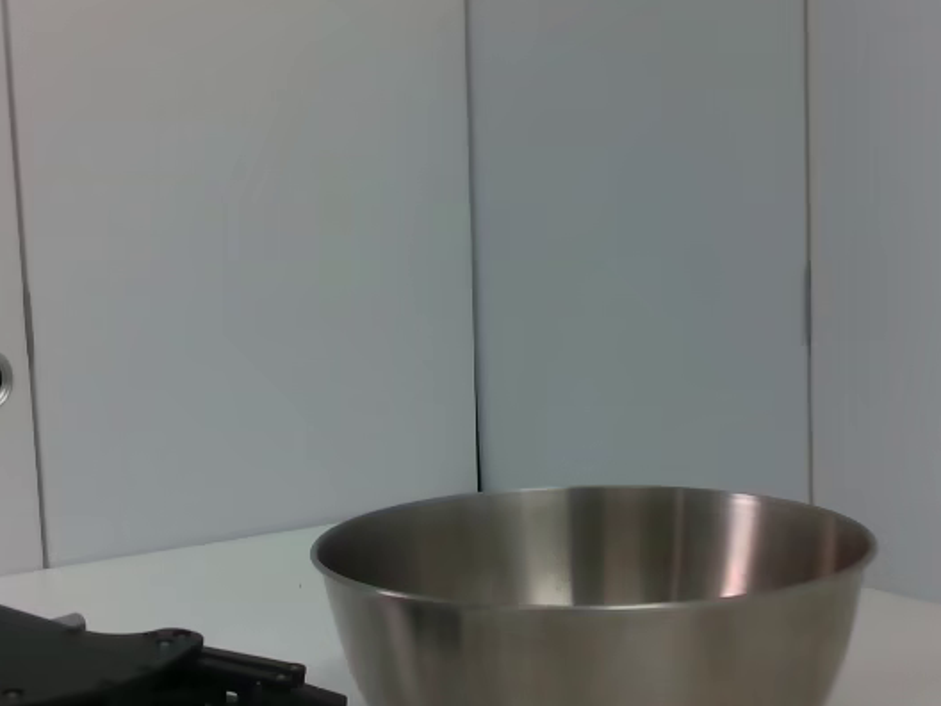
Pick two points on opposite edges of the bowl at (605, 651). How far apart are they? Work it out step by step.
Real size ≈ 17.7 cm
Edge pixels: (344, 650), (845, 650)
Apparent size = 845 − 344 = 501 px
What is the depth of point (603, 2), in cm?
82.4
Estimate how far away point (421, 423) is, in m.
0.991
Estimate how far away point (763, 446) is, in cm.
73.2
